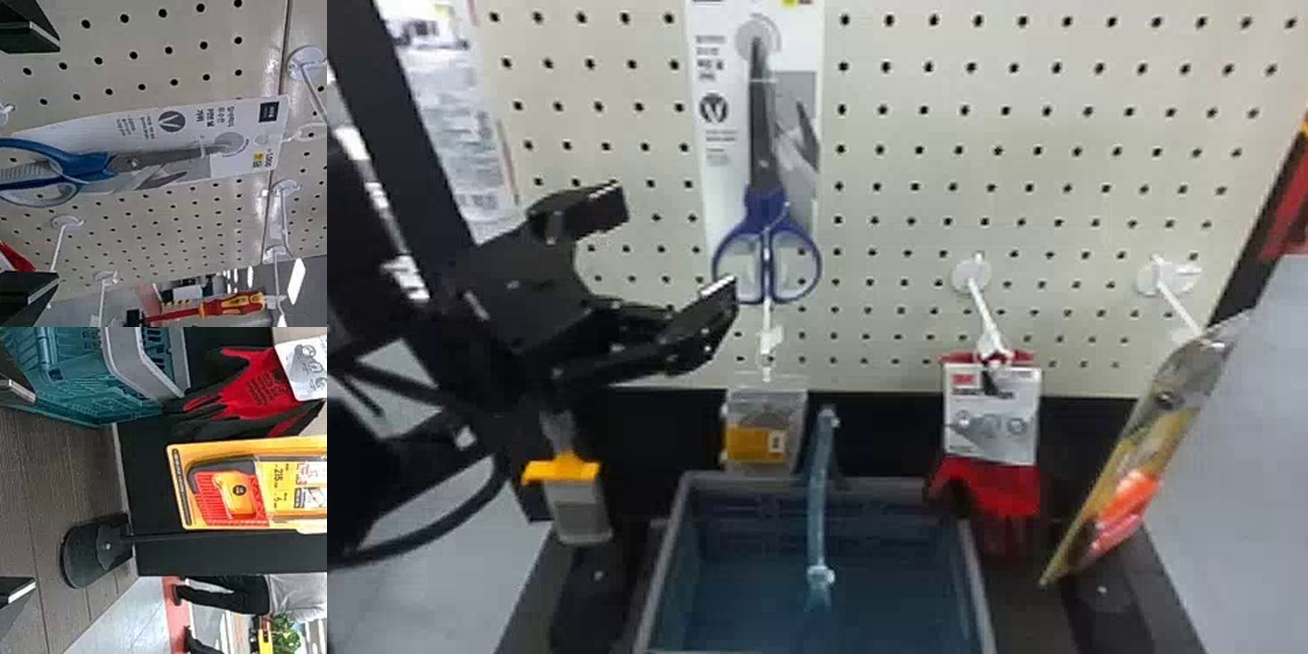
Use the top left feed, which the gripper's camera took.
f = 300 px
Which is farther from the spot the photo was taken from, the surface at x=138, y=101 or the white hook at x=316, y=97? surface at x=138, y=101
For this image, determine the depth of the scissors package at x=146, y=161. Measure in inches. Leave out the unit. 8.3
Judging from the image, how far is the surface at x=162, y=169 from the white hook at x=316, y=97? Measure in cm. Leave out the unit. 13.4
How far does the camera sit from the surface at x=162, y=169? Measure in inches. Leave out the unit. 8.6
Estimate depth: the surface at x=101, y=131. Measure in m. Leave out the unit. 0.196
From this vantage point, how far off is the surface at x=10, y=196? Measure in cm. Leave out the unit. 23.4
